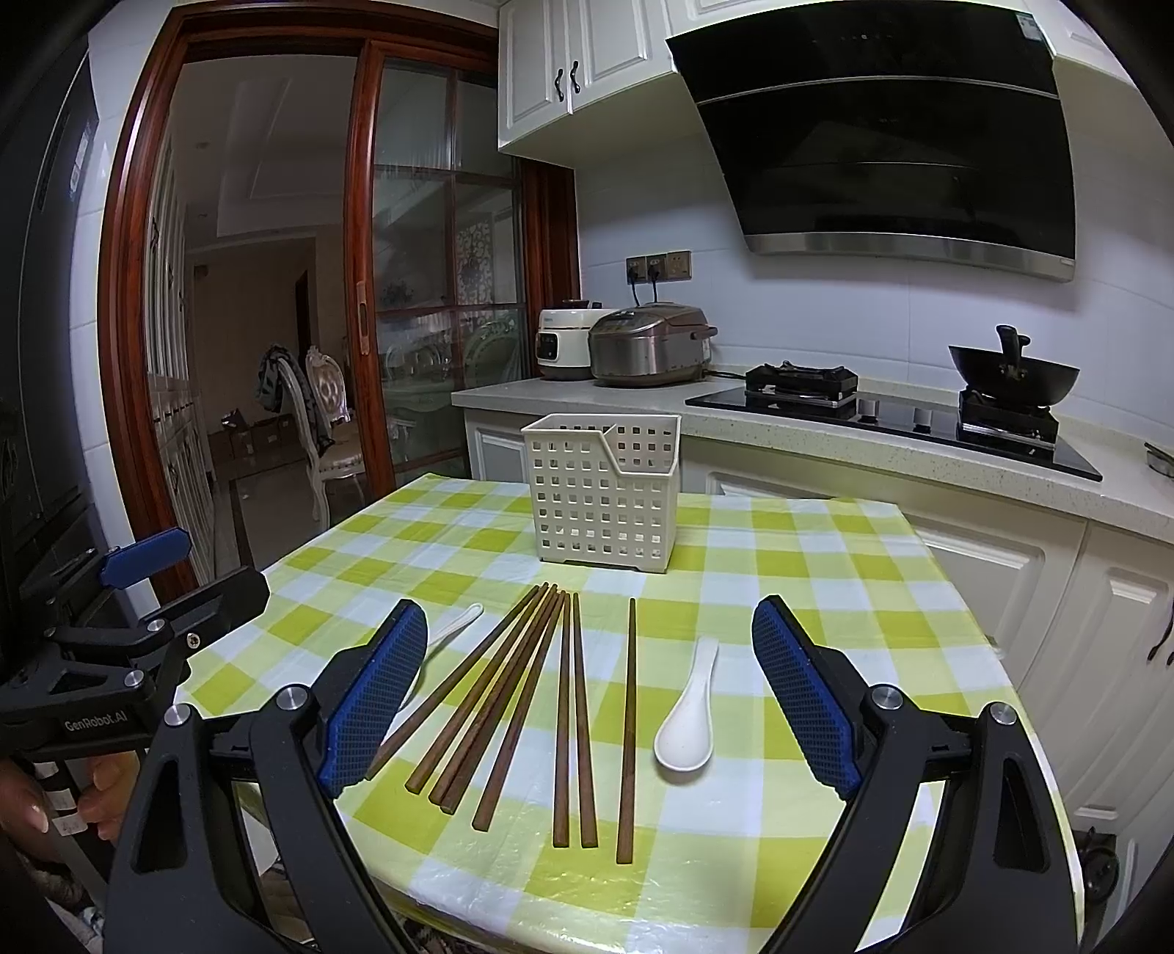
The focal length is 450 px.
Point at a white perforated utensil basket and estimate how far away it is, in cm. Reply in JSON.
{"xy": [605, 475], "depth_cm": 43.3}
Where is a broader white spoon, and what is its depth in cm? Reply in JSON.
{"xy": [682, 746], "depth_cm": 23.7}
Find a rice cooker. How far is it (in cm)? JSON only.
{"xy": [564, 356], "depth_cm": 132.1}
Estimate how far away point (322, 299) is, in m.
4.147
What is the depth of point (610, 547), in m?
0.462
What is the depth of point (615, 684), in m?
0.309
